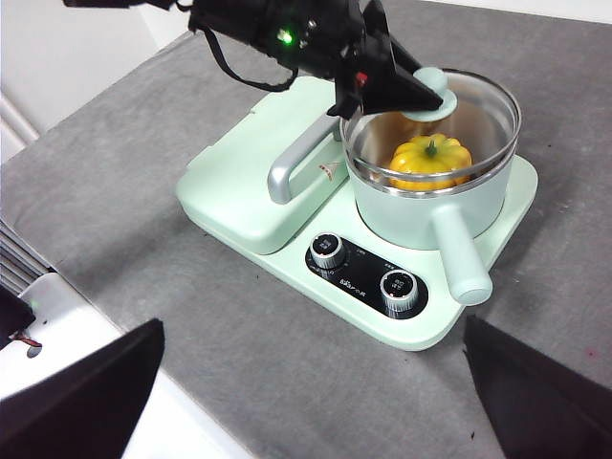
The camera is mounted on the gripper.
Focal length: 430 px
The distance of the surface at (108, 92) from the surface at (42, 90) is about 666 mm.
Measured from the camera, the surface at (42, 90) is 1352 mm away.
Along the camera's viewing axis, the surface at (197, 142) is 708 mm out.
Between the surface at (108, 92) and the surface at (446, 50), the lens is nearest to the surface at (446, 50).
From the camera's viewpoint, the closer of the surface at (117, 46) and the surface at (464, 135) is the surface at (464, 135).
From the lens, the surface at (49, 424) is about 77 mm away.
